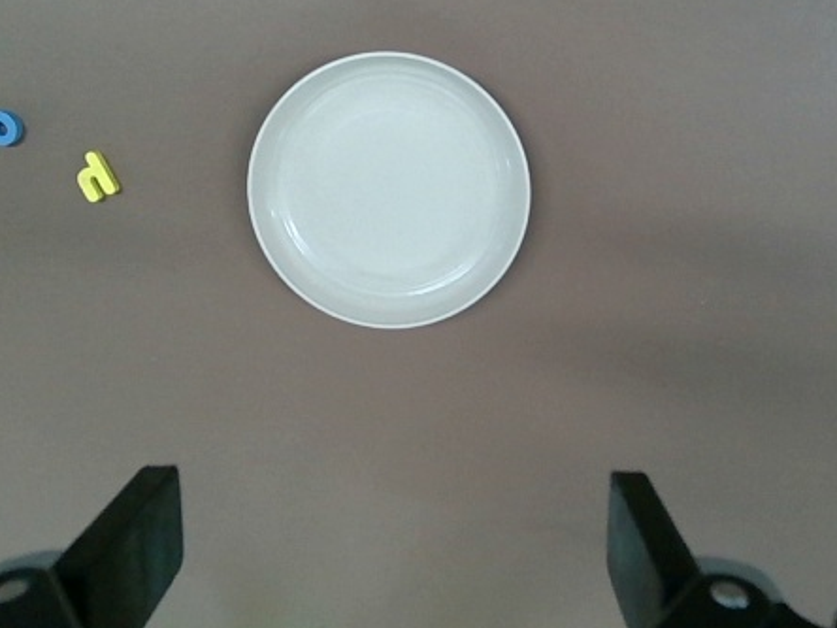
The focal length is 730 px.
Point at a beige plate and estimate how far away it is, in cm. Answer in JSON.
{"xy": [389, 189], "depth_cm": 53.3}
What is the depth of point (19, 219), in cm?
55.1
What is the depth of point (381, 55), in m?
0.490
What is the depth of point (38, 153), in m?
0.538
